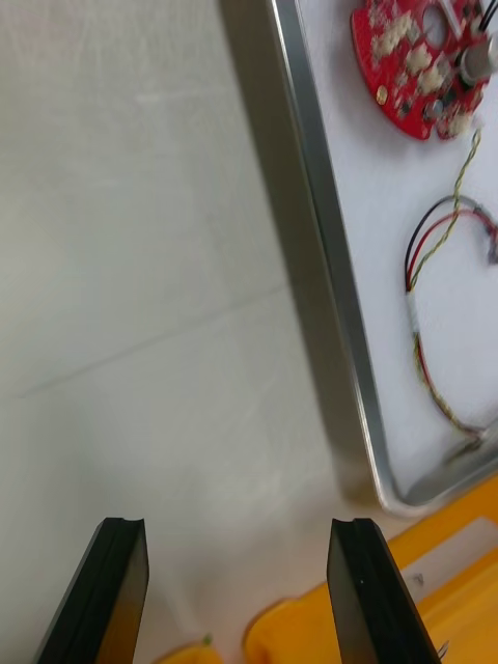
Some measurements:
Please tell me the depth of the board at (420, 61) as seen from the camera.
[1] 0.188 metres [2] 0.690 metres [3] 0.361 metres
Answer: 1
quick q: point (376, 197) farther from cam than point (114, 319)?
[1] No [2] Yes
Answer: 2
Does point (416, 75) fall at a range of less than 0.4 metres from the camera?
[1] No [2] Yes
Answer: 2
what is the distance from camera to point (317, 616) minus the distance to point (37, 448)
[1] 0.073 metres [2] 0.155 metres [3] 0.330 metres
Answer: 1
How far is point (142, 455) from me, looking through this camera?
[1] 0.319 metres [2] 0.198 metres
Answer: 2
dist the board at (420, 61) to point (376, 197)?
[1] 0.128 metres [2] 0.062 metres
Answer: 2
